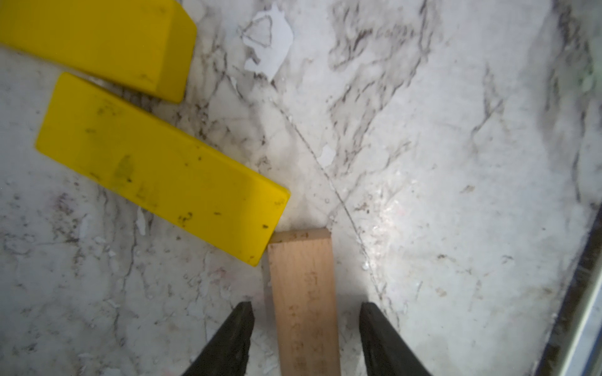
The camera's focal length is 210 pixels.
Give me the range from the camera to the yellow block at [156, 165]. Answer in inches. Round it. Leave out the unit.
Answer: 3
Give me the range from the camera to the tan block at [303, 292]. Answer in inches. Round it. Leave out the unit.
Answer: 3
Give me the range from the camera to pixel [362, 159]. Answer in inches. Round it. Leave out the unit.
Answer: 4
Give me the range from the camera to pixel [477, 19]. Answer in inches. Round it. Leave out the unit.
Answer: 3
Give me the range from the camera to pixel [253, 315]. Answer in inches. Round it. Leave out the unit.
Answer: 4
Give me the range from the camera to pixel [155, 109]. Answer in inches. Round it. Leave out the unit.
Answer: 3
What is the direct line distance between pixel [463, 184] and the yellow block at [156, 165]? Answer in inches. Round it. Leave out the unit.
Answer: 5
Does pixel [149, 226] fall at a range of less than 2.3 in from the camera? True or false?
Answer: false
